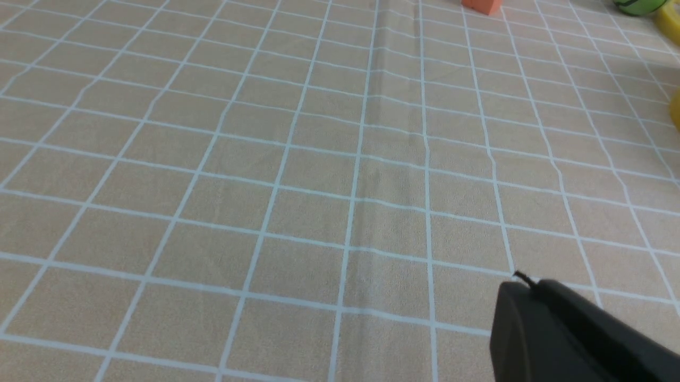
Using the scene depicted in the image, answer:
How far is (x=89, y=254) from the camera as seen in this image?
0.767ft

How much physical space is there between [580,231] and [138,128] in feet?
0.947

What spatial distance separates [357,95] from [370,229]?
0.463 feet

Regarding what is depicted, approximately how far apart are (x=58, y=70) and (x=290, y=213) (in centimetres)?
20.1

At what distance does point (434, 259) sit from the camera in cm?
27.0

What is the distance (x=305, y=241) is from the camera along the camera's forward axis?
263mm

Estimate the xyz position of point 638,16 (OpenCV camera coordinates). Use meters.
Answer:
(0.373, -0.230, 0.608)

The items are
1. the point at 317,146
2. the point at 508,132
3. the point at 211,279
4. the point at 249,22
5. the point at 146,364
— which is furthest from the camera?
the point at 249,22

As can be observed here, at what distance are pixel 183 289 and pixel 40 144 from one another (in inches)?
5.33

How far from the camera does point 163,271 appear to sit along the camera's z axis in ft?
0.767

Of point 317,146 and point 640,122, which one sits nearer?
point 317,146

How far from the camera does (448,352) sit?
230 mm

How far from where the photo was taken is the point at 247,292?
0.769 ft

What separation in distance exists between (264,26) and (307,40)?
0.134ft

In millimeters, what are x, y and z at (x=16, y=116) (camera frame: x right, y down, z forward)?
(-200, -49, 294)

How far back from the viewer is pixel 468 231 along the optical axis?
0.291 m

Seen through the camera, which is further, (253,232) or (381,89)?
(381,89)

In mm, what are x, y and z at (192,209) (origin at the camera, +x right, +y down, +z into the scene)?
(-83, 7, 265)

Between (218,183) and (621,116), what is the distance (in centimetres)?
35.4

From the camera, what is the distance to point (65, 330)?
0.672 feet

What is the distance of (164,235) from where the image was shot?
0.249 m

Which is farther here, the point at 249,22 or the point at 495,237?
the point at 249,22

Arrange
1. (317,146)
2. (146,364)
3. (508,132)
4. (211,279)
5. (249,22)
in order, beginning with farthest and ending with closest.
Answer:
(249,22)
(508,132)
(317,146)
(211,279)
(146,364)
